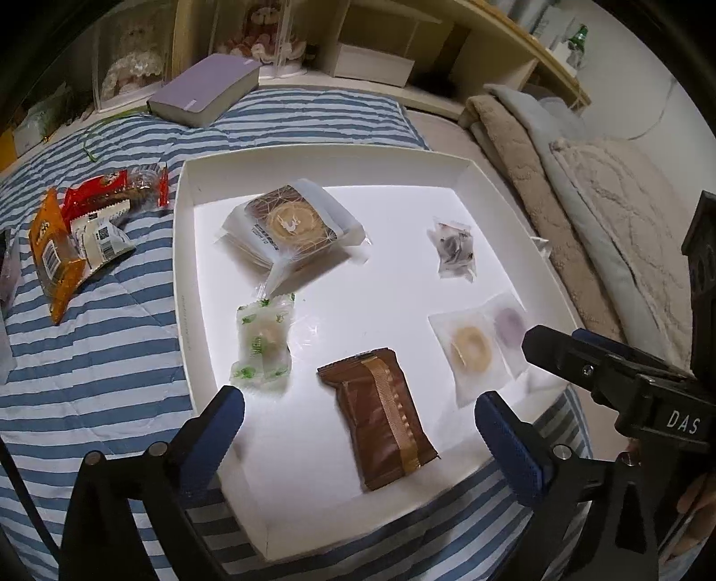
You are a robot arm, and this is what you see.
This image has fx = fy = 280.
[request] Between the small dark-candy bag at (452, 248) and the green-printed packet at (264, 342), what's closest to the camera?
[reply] That would be the green-printed packet.
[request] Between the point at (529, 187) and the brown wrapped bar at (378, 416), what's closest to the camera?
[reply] That would be the brown wrapped bar at (378, 416).
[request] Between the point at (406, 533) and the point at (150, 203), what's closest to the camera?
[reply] That would be the point at (406, 533).
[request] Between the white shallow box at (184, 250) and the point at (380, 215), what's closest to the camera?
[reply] That would be the white shallow box at (184, 250).
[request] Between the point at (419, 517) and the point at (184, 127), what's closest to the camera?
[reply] That would be the point at (419, 517).
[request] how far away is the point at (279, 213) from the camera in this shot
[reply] Estimated at 180 millimeters.
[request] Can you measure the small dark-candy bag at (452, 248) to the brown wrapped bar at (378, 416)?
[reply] Estimated: 165 millimeters.
